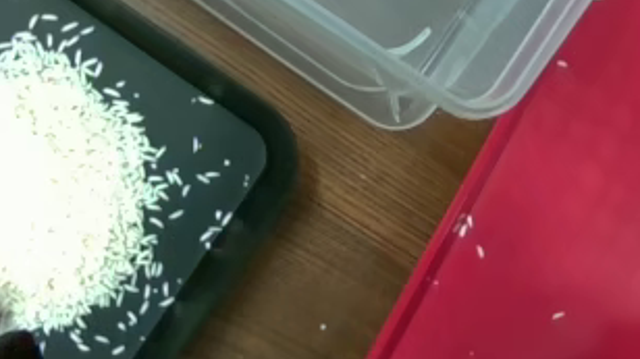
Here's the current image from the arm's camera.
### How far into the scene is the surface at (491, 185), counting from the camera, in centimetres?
32.5 centimetres

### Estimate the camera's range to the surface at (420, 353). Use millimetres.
327 millimetres

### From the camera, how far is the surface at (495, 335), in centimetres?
33.1 centimetres

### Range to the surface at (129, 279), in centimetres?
30.8 centimetres

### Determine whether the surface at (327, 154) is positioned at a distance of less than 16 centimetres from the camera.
no

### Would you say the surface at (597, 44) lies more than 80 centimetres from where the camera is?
no

